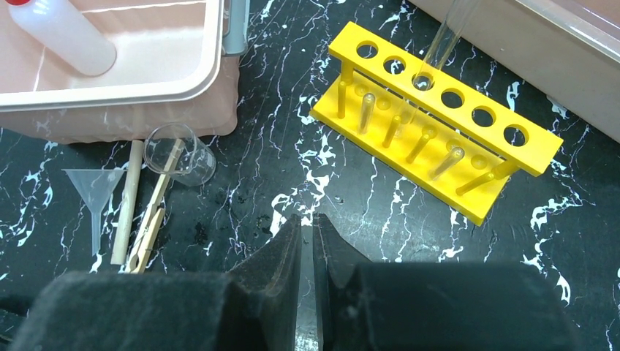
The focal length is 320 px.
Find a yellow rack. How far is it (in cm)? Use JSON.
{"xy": [470, 180], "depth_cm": 31.6}
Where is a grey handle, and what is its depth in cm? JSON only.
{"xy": [235, 38], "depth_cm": 28.2}
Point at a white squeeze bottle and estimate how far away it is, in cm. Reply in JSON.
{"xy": [53, 21], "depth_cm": 35.8}
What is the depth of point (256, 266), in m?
0.084
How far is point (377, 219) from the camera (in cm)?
35.9
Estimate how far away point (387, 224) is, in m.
0.357
